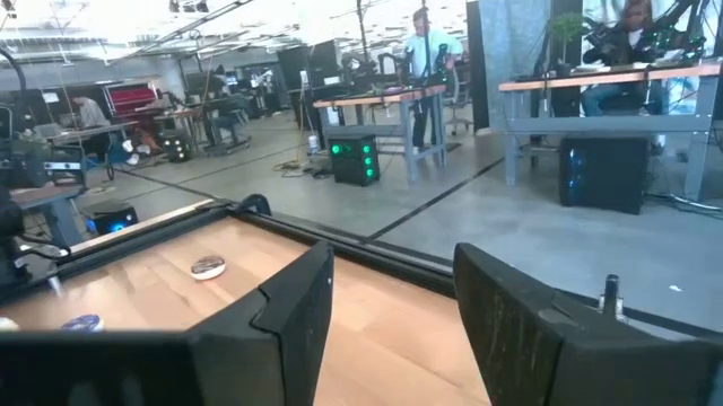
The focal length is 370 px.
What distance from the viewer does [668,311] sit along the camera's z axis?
154.0cm

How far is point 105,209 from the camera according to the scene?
2.579m

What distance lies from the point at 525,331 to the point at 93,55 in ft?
19.490

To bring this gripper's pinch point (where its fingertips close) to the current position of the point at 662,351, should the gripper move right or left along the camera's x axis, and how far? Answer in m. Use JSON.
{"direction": "right", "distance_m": 0.024}

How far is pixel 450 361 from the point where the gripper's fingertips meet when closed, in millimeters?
253

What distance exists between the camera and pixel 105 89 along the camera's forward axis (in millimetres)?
4692

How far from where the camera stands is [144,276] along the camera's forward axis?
0.575m

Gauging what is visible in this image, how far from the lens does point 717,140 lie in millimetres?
2652

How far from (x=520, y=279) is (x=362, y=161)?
144.91 inches

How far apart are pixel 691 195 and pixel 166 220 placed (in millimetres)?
3064

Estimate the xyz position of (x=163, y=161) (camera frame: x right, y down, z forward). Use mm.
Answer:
(-2859, -573, 5263)

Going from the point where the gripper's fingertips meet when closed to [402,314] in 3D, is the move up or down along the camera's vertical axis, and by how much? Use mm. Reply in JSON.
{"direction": "down", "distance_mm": 103}

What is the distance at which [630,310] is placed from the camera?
5.150ft

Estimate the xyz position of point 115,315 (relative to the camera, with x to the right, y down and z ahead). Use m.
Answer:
(-0.323, 0.150, 0.477)

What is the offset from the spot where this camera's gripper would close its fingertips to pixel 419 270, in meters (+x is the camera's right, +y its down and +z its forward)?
(0.060, 0.065, 0.333)

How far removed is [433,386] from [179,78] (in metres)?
5.646

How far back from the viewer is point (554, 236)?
228.6cm

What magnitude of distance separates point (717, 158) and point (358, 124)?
3.194m

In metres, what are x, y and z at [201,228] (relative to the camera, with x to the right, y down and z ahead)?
(-0.330, 0.056, 0.755)

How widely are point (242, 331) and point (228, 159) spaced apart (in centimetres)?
554.3

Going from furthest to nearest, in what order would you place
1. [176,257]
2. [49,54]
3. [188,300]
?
[49,54], [176,257], [188,300]

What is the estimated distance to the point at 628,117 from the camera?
243.7 cm

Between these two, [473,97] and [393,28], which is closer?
[393,28]

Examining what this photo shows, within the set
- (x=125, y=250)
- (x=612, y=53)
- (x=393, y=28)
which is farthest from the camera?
(x=393, y=28)

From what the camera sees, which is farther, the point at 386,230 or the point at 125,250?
the point at 386,230

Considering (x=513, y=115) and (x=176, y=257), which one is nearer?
(x=176, y=257)

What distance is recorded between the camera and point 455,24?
4.158 metres
